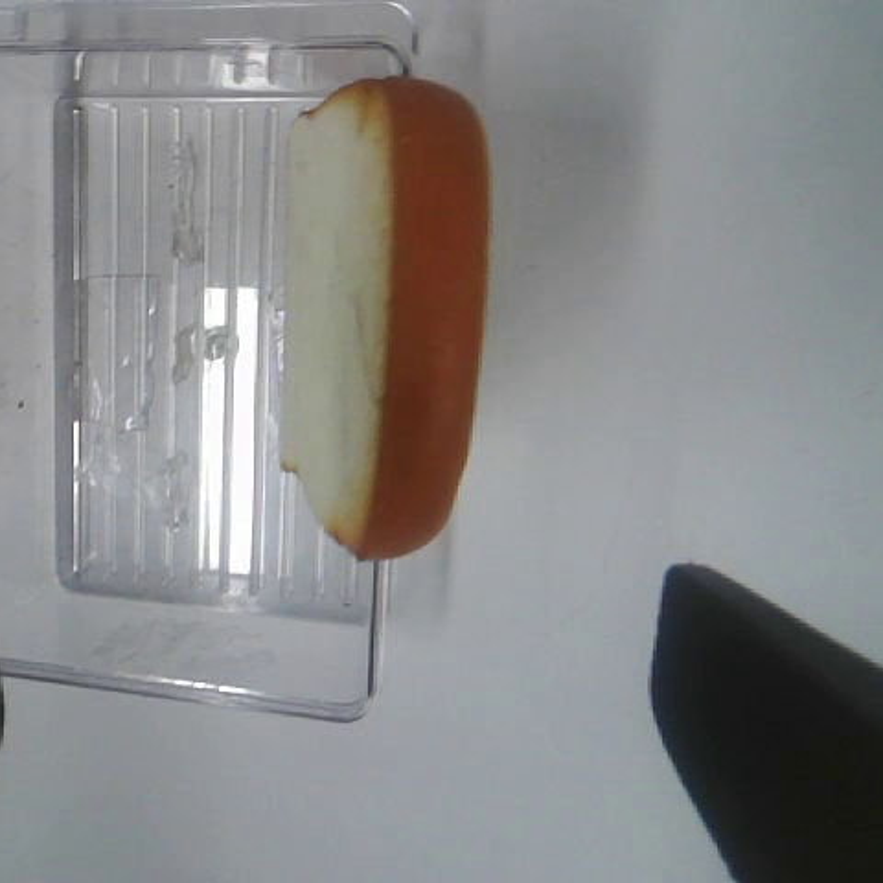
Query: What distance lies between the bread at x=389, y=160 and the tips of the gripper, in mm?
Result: 91 mm
